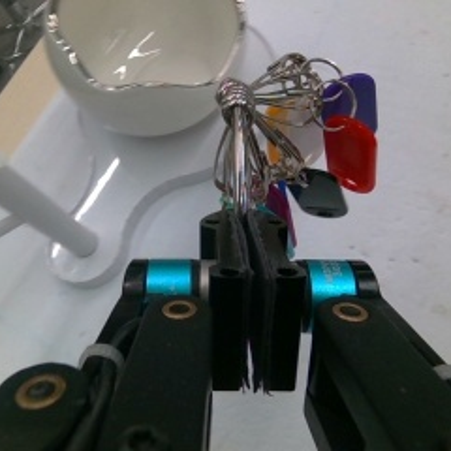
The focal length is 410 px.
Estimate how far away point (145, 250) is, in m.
0.29
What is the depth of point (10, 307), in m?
0.29
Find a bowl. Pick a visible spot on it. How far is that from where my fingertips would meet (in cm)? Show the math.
Where the fingertips would meet: pixel (238, 248), depth: about 11.2 cm
Bowl: pixel (143, 53), depth: about 30.9 cm
Ahead = object depth - fingertip depth = 30.9 - 11.2 = 19.7 cm
Right of the fingertips: about -5.3 cm
Down from the fingertips: about -13.7 cm
Straight-line distance = sqrt(ahead^2 + right^2 + down^2) = sqrt(19.7^2 + (-5.3)^2 + (-13.7)^2) = 24.6 cm
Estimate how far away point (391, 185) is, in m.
0.28
